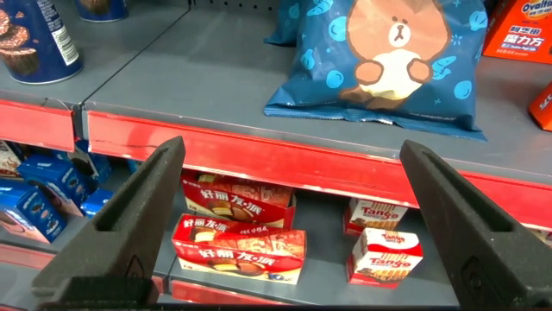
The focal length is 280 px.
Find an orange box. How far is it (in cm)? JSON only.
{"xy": [518, 40], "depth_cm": 40.1}
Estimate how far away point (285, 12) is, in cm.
36.6
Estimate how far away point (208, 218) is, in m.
0.545
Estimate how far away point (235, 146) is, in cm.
26.3
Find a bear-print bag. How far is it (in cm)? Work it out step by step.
Location: (388, 56)
Edge pixels: (293, 65), (474, 69)
Size in the image = sqrt((474 - 293)**2 + (69 - 65)**2) = 181 px
True size ~ 16.5 cm
Depth = focal length * true size / size in the image = 280 * 16.5 / 181 = 25.5 cm
